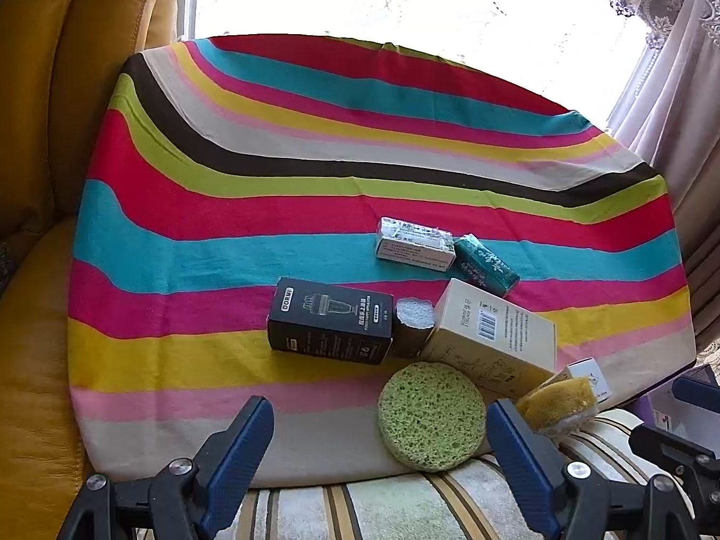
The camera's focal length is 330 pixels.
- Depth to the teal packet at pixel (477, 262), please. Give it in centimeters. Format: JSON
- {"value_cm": 29.8}
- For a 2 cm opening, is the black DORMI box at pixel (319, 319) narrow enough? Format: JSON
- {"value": false}
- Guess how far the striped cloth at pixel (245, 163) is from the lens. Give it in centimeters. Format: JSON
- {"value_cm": 34.9}
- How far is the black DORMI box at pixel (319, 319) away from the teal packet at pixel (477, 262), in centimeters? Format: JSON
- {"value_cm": 16.7}
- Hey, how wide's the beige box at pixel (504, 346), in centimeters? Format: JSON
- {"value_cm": 6.7}
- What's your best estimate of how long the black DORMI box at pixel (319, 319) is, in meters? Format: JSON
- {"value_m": 0.080}
